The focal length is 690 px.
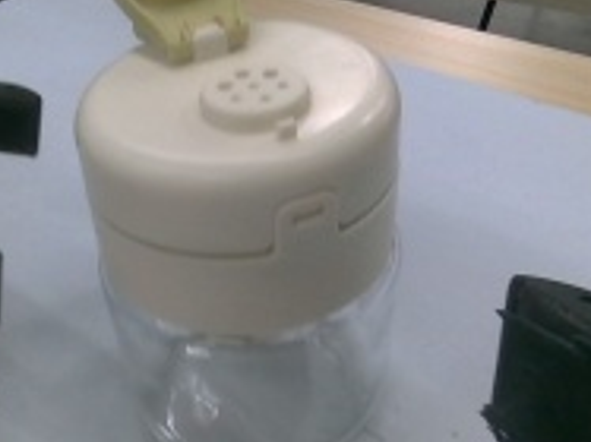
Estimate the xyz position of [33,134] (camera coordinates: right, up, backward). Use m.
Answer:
(-0.087, 0.029, -0.219)

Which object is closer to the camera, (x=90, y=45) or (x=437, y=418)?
(x=437, y=418)

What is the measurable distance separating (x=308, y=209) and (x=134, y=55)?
0.226 feet

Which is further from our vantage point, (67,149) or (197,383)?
(67,149)

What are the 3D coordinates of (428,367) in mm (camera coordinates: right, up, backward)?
(44, -51, -243)

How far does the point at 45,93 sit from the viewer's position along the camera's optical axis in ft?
1.330

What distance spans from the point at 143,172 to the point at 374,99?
5.3 centimetres

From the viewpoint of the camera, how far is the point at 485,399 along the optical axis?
233mm

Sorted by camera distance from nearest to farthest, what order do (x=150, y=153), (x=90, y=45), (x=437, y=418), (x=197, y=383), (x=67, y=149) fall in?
(x=150, y=153), (x=197, y=383), (x=437, y=418), (x=67, y=149), (x=90, y=45)

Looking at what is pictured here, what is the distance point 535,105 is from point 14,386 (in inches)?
11.22

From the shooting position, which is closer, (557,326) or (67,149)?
(557,326)

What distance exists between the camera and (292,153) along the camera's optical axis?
0.472 feet

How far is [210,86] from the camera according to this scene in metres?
0.154

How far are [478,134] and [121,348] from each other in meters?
0.205

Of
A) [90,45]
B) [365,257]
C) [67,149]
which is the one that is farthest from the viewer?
[90,45]

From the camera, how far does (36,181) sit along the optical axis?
1.093ft

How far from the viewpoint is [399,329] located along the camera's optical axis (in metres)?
0.256

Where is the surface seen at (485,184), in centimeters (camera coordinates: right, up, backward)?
(8.1, 1.5, -32.4)

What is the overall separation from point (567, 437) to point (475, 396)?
0.153 metres

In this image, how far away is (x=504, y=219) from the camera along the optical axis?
305mm

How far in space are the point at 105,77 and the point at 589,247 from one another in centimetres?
20.5

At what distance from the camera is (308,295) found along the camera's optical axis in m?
0.158

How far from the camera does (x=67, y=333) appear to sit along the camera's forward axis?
254 mm
